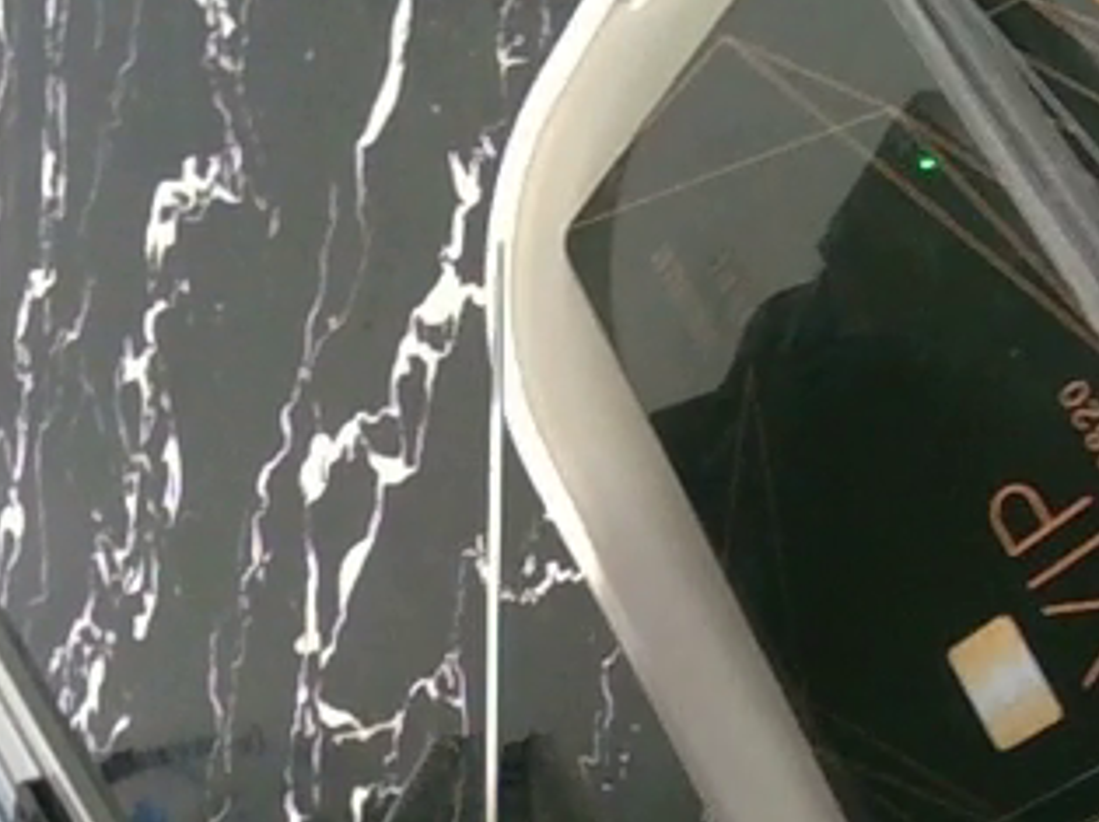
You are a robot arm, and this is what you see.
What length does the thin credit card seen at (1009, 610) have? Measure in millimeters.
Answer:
83 mm
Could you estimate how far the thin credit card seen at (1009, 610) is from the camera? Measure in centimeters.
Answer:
14.1 cm
